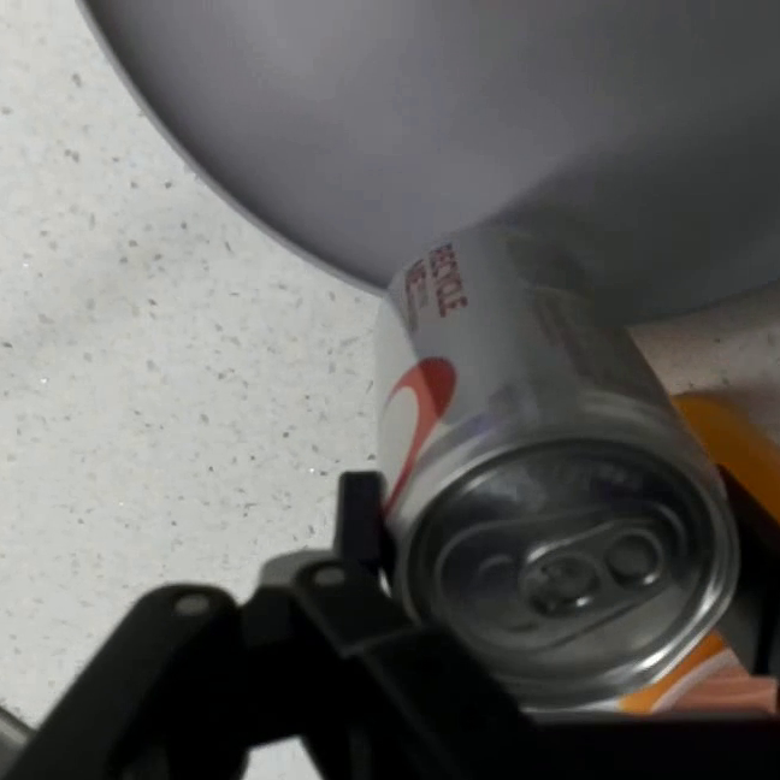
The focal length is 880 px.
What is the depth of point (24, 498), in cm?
30.6
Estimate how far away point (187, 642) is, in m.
0.107
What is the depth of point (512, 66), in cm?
22.9
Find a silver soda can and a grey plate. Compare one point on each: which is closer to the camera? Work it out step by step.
Silver soda can: at (559, 519), depth ≈ 13.9 cm
Grey plate: at (703, 134), depth ≈ 23.8 cm
Compare the depths: 13.9 < 23.8
Closer: silver soda can
